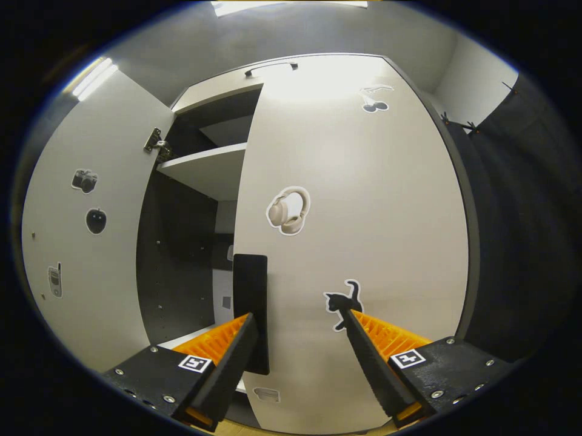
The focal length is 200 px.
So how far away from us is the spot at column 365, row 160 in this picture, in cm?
19.6 cm

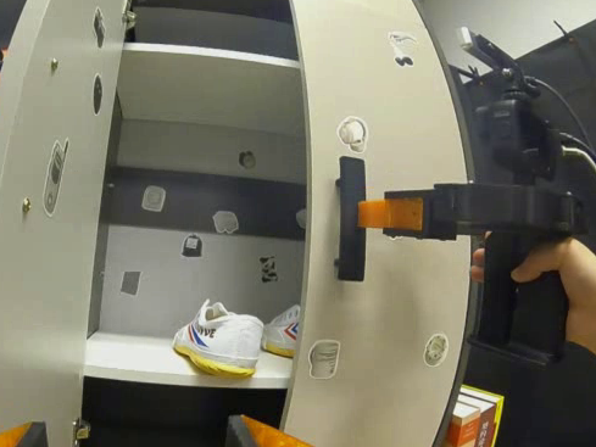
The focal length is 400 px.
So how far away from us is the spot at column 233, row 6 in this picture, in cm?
57.3 cm

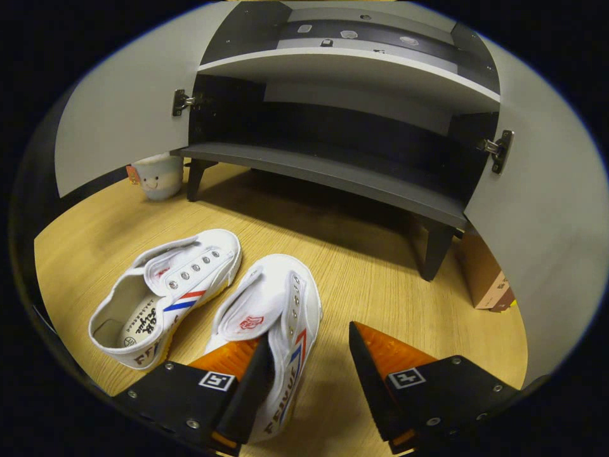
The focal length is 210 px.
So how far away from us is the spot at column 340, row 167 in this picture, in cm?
27.4 cm

